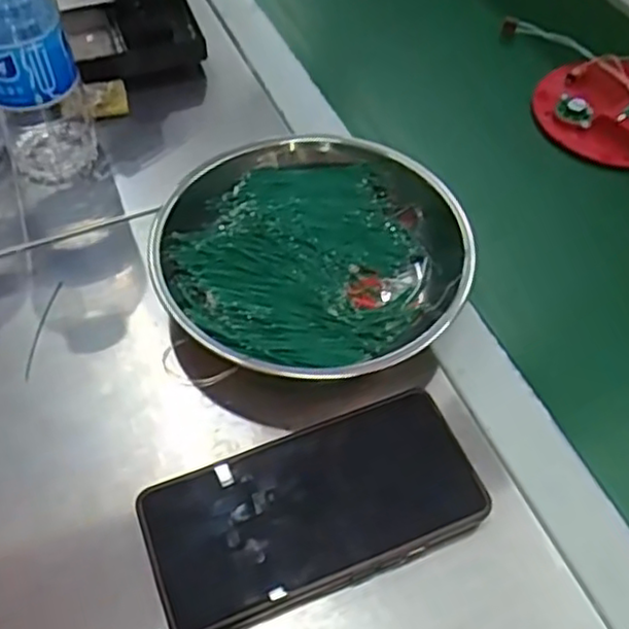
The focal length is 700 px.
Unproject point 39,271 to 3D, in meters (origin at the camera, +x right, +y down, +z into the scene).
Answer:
(-0.225, -0.035, 0.573)

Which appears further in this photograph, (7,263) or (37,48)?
(7,263)

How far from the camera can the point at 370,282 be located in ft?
1.446

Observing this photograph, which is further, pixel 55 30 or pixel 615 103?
pixel 615 103

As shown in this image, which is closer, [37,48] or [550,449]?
[550,449]

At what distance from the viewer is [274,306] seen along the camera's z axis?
1.330 ft

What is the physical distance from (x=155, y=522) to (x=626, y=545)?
0.233 m

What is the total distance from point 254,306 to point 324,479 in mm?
109

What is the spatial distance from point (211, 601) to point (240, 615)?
1.4 centimetres

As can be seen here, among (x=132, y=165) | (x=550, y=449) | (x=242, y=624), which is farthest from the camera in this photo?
(x=132, y=165)

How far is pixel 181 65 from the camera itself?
572mm

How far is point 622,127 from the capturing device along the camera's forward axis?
0.528 metres

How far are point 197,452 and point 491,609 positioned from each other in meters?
0.166

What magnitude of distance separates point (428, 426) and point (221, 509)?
0.375ft

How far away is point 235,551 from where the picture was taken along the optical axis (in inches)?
13.17

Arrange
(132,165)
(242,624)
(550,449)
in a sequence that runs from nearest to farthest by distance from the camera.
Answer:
1. (242,624)
2. (550,449)
3. (132,165)

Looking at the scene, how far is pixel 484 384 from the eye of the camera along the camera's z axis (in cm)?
40.8

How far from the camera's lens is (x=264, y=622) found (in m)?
0.319

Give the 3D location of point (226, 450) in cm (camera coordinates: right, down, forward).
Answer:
(-4.7, 7.3, 37.4)

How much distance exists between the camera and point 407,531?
337mm

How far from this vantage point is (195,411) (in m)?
0.389

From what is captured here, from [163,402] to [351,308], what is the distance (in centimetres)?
12.3

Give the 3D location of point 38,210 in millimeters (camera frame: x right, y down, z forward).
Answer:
(-204, -77, 519)
